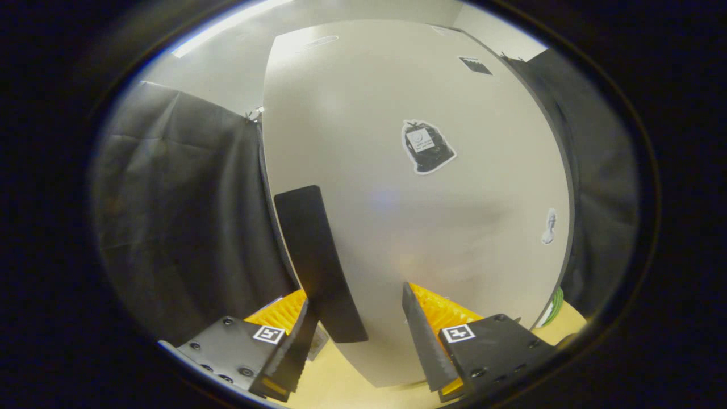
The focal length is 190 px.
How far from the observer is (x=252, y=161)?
69.8 centimetres

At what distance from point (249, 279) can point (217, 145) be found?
2.105 feet

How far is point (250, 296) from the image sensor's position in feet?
1.79

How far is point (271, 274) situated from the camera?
64.6 cm

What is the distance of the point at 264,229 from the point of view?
26.97 inches

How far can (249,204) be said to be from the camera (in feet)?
2.16

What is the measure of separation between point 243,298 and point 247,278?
10.2 centimetres

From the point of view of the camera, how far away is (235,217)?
0.60 m

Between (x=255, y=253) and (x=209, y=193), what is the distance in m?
0.33

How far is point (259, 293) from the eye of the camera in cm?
57.5

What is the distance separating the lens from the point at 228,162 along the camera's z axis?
59.2 centimetres

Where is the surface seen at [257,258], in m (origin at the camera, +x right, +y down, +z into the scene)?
(-0.439, 0.210, 0.625)

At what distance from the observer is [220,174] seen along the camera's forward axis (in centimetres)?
55.6

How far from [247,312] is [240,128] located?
93.6 cm

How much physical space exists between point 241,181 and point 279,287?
0.53 m

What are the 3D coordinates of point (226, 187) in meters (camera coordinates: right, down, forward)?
(-0.564, -0.113, 0.581)

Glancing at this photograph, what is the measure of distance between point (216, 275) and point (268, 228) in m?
0.33

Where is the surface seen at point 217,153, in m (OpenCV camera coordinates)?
(-0.623, -0.279, 0.540)
